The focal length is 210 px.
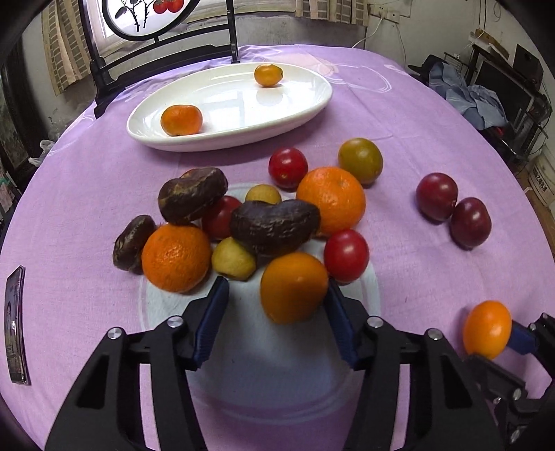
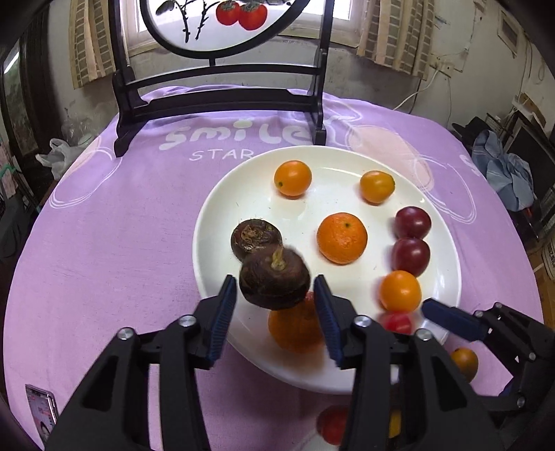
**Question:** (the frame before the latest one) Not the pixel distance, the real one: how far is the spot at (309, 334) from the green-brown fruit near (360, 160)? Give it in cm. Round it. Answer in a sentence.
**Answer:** The estimated distance from the green-brown fruit near (360, 160) to the spot at (309, 334) is 13 centimetres.

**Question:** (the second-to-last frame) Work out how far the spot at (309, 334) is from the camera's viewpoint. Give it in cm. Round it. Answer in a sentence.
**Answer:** Along the camera's viewing axis, the spot at (309, 334) is 11 centimetres out.

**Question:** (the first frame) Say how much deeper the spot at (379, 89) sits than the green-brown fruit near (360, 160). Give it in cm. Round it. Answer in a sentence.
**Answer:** Relative to the green-brown fruit near (360, 160), the spot at (379, 89) is further back by 13 centimetres.

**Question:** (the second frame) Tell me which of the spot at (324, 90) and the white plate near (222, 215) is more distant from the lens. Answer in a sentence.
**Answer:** Of the spot at (324, 90) and the white plate near (222, 215), the one farther from the camera is the spot at (324, 90).

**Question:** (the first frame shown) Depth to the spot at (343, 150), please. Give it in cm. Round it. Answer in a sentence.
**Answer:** Judging by eye, the spot at (343, 150) is 15 centimetres from the camera.

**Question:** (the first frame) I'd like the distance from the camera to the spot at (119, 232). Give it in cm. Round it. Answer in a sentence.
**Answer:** From the lens, the spot at (119, 232) is about 15 centimetres away.

